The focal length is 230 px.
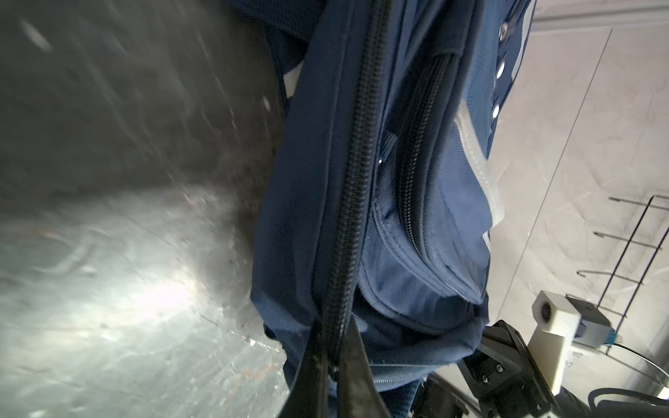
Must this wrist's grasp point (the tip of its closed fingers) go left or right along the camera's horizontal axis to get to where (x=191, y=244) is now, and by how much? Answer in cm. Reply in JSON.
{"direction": "left", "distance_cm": 6.4}

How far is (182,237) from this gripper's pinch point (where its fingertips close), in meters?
0.075

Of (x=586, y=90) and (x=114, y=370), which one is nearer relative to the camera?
(x=114, y=370)

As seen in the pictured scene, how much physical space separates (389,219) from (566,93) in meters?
0.700

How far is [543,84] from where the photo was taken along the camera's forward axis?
543mm

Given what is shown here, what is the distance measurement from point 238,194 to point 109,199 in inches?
1.88

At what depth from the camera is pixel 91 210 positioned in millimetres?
78

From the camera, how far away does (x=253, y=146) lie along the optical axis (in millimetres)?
118

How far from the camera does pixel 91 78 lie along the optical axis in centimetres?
7.1

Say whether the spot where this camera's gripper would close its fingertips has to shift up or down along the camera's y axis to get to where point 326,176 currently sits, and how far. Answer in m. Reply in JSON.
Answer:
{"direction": "up", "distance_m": 0.058}

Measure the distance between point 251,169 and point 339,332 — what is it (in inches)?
3.30

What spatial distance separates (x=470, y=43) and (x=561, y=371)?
0.993 ft

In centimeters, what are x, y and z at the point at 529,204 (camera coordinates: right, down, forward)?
(50.2, 0.9, 59.9)

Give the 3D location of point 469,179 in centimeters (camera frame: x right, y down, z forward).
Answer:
(6.9, -1.0, 11.9)

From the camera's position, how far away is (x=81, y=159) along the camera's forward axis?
0.241 feet

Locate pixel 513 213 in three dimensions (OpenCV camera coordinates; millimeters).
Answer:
(478, 33, 625)

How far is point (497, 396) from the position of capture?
24.4cm

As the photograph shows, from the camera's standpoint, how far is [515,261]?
64.1cm

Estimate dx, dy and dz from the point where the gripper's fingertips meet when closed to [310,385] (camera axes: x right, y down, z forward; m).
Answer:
(-0.006, -0.003, -0.029)

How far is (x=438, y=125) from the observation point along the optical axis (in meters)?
0.081

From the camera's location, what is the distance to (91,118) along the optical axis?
73 millimetres

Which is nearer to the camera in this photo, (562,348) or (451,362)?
(451,362)

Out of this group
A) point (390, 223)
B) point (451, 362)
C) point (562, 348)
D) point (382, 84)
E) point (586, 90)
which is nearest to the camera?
point (382, 84)

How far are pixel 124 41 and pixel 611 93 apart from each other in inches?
30.76

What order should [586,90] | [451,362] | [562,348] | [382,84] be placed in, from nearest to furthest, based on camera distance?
[382,84] < [451,362] < [562,348] < [586,90]

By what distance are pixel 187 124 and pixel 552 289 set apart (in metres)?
0.839

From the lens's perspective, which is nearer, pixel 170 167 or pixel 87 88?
pixel 87 88
